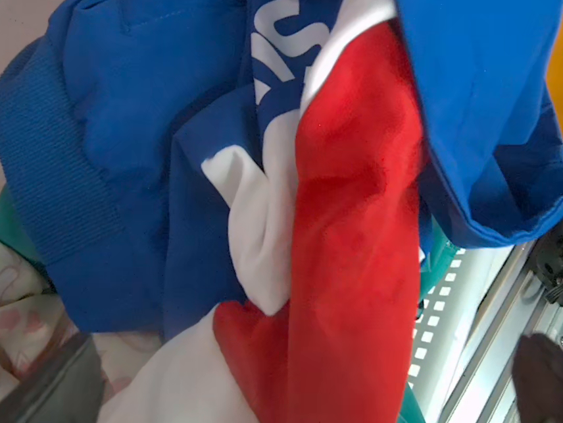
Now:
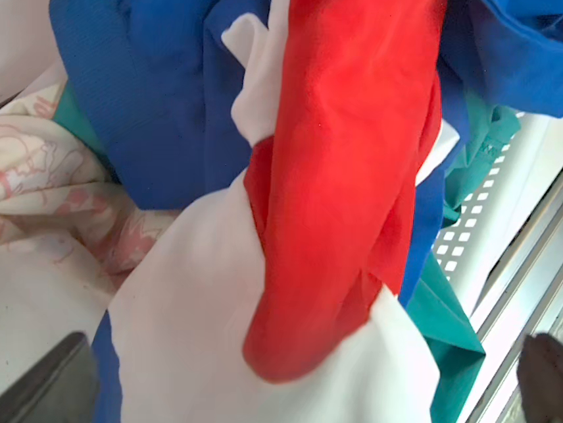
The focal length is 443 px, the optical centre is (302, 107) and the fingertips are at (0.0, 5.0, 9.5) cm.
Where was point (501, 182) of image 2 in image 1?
[463, 278]
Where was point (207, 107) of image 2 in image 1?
[172, 231]
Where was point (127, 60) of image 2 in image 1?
[79, 172]
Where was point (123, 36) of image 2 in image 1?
[75, 145]
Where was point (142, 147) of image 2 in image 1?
[90, 265]
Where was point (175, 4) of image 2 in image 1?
[139, 117]
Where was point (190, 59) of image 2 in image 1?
[153, 173]
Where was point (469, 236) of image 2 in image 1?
[432, 337]
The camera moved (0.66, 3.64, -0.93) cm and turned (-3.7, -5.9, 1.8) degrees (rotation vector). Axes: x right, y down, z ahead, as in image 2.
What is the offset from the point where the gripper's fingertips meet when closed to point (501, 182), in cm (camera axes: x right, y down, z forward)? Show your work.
In image 1: (463, 278)
Lens distortion: small, but non-square pixels can throw off triangulation
Depth by eye ≈ 29.5 cm
Right of the camera ≈ 13.3 cm
Down from the camera ≈ 4.7 cm
From the fingertips = (right, down, depth) − fingertips = (13.3, 4.7, 29.5) − (0.0, 5.0, 9.5) = (13.3, -0.3, 20.0) cm
Between the fingers? no
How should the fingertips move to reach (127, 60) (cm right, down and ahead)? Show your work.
In image 1: (79, 172)
Lens distortion: small, but non-square pixels can throw off triangulation
Depth by eye ≈ 21.1 cm
Right of the camera = (x − centre x) × depth / focal length = (127 − 302) × 21.1 / 443 = -8.3 cm
Down from the camera = (y − centre y) × depth / focal length = (60 − 107) × 21.1 / 443 = -2.2 cm
From the fingertips = (right, down, depth) − fingertips = (-8.3, -2.2, 21.1) − (0.0, 5.0, 9.5) = (-8.3, -7.2, 11.6) cm
Between the fingers? no
